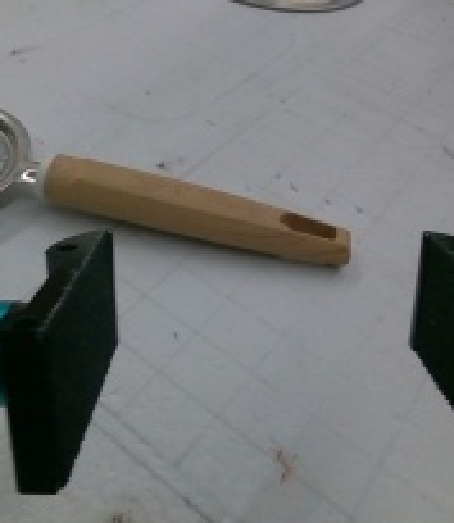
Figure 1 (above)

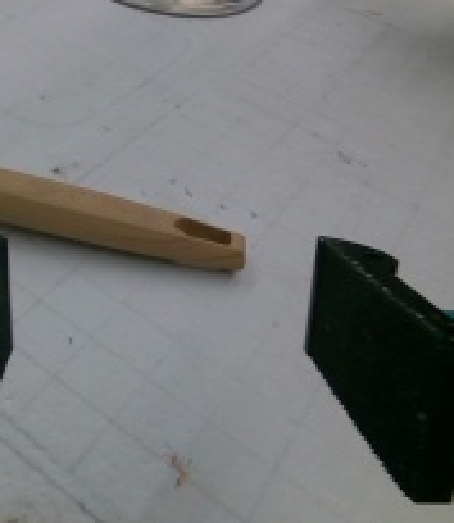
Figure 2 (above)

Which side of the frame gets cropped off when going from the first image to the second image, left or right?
Left

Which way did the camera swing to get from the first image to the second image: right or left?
Right

